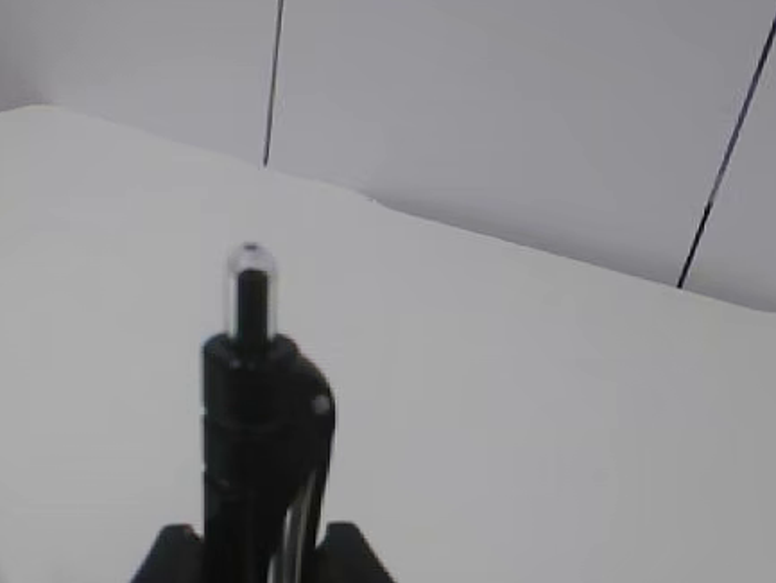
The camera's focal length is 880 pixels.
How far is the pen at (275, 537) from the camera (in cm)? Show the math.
True size ≈ 1.4 cm
Edges: (205, 537), (316, 537)
Apparent size = 316 - 205 = 111 px
Distance = focal length · true size / apparent size = 880 · 1.4 / 111 = 11.1 cm
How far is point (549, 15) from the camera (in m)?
0.68
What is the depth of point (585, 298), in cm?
67.1
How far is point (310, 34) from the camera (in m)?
0.79
